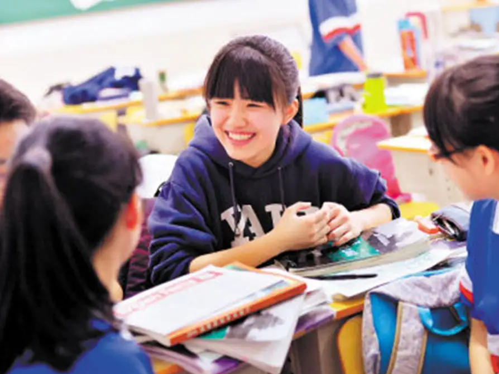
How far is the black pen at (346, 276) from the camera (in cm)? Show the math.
Edge pixels: (307, 278), (377, 275)
True size across the view ≈ 15.9 cm
Size in the image = √((377 − 307)² + (278 − 275)²) = 70 px
Focal length ≈ 710 px
Distance = focal length × true size ÷ size in the image = 710 × 15.9 ÷ 70 = 161.3 cm
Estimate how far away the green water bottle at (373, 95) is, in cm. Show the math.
Edge pixels: (372, 72), (375, 113)
True size across the view ≈ 21.6 cm
Size in the image = √((375 − 372)² + (113 − 72)²) = 41 px
Distance = focal length × true size ÷ size in the image = 710 × 21.6 ÷ 41 = 374.0 cm
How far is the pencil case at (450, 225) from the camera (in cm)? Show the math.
Edge pixels: (430, 218), (469, 218)
True size across the view ≈ 10.2 cm
Size in the image = 469 − 430 = 39 px
Distance = focal length × true size ÷ size in the image = 710 × 10.2 ÷ 39 = 185.7 cm
